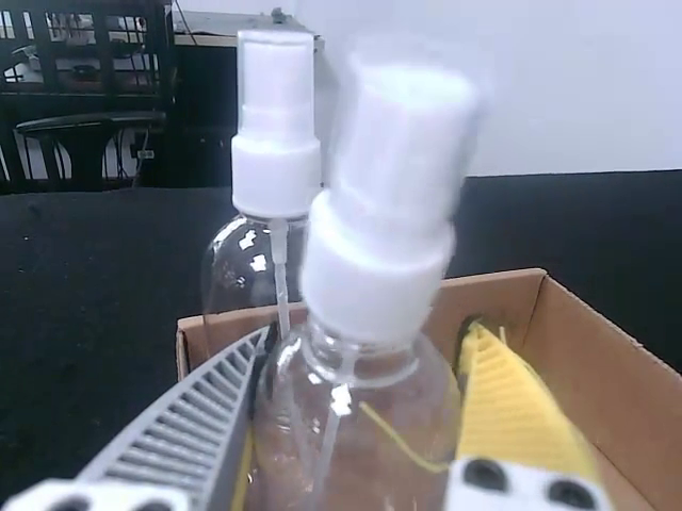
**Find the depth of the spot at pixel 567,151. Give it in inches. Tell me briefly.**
The estimated depth of the spot at pixel 567,151 from the camera is 36.9 inches.

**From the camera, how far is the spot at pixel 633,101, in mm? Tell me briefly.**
Along the camera's viewing axis, the spot at pixel 633,101 is 804 millimetres out.

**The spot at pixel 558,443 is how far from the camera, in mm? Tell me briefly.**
From the lens, the spot at pixel 558,443 is about 86 millimetres away.

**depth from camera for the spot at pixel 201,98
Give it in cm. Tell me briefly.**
Looking through the camera, the spot at pixel 201,98 is about 171.4 centimetres away.

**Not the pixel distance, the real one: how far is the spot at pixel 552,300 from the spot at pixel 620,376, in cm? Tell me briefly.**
The spot at pixel 552,300 and the spot at pixel 620,376 are 4.0 centimetres apart.

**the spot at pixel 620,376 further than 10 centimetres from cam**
Yes.

